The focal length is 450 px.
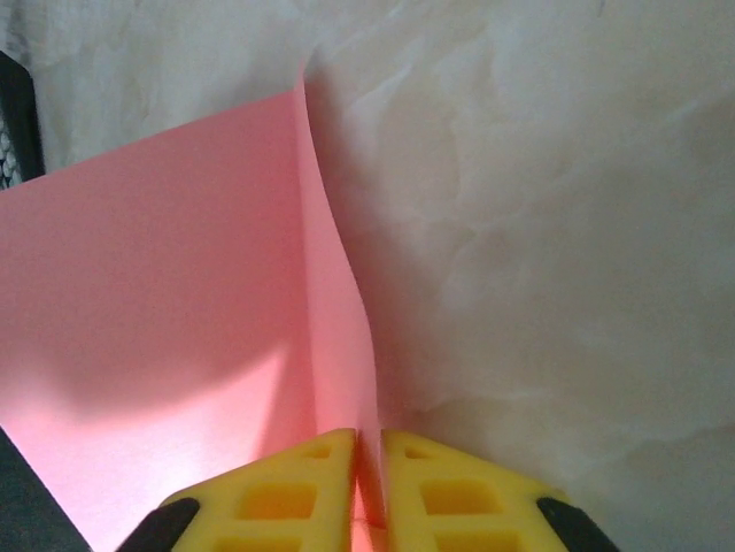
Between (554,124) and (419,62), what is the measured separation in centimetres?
3.1

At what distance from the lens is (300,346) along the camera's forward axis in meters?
0.113

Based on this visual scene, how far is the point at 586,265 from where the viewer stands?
6.7 centimetres

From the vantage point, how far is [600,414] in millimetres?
67

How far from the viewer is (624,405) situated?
0.211 ft

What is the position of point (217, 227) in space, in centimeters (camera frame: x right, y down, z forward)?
(-3.5, -1.3, 10.5)

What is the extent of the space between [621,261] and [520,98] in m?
0.030

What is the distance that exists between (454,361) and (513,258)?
0.075 feet

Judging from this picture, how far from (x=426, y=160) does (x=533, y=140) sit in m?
0.021

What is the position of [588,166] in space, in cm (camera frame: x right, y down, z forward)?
(3.2, -1.7, 6.5)

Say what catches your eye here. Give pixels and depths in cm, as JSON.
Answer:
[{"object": "pink paper", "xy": [161, 288], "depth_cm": 10.1}]

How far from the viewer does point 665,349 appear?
0.060m

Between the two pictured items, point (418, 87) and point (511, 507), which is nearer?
point (511, 507)

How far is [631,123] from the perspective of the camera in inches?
2.40

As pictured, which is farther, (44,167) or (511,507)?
(44,167)

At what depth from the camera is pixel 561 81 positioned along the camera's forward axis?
0.220ft

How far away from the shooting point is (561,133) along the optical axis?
6.8cm

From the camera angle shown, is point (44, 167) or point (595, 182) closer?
point (595, 182)
